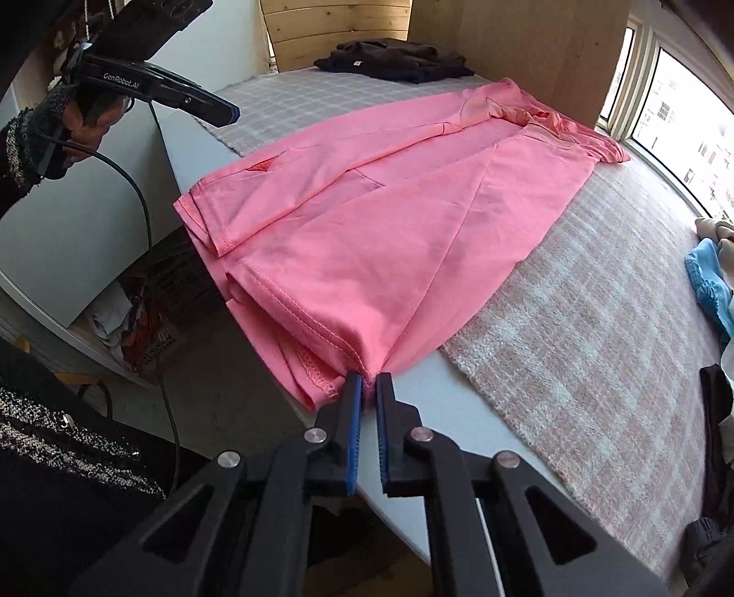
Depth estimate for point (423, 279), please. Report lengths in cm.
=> 14
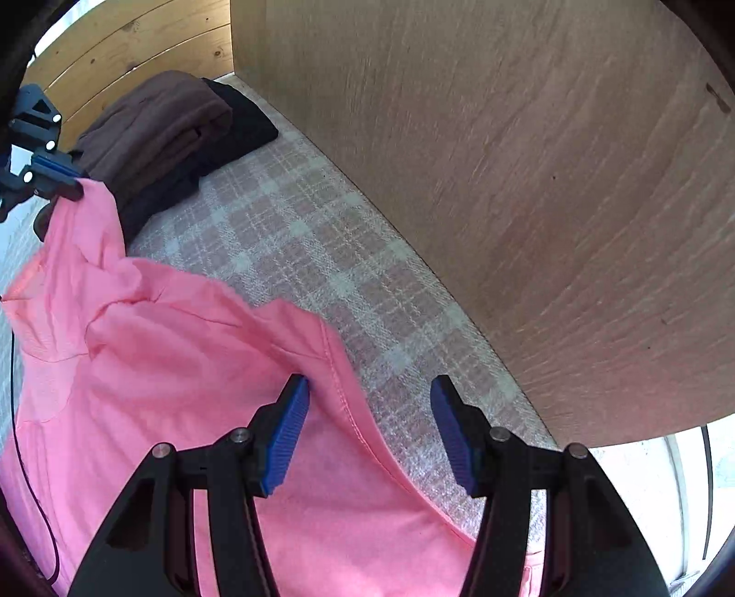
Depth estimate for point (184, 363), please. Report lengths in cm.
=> 12
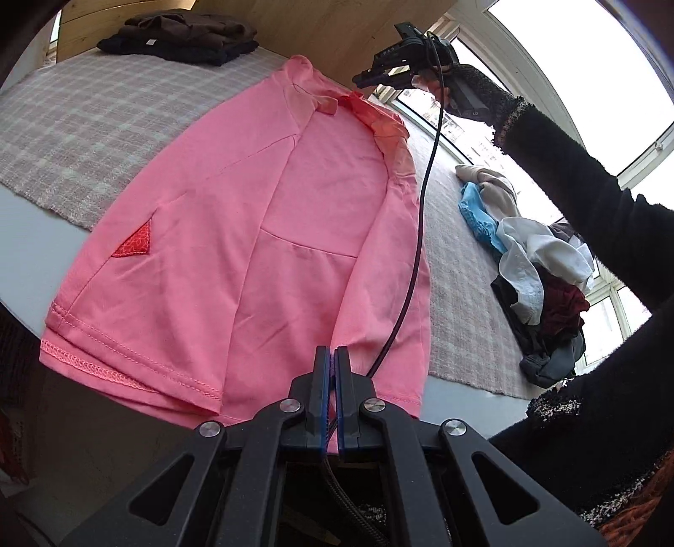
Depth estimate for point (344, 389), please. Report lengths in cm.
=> 8
